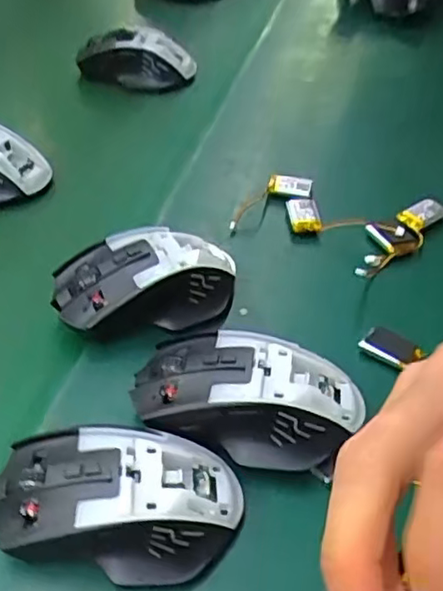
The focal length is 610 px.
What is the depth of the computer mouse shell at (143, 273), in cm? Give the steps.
Endpoints: (53, 283), (236, 277)
Real size ≈ 11.3 cm
Size in pixels = sqrt((236 - 53)^2 + (283 - 277)^2) = 183 px
Distance from the camera = focal length * real size / size in pixels = 610 * 11.3 / 183 = 37.7 cm
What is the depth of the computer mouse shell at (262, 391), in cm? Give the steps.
Endpoints: (158, 346), (356, 431)
Real size ≈ 11.1 cm
Size in pixels = sqrt((356 - 158)^2 + (431 - 346)^2) = 215 px
Distance from the camera = focal length * real size / size in pixels = 610 * 11.1 / 215 = 31.5 cm
